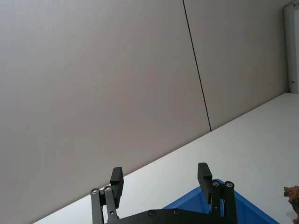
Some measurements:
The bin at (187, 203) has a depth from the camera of 336 mm.
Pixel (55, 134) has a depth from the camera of 485 mm.
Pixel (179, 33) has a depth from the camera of 577 mm.
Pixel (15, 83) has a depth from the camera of 432 mm.
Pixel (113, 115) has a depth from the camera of 538 mm.
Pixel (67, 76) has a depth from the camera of 475 mm.
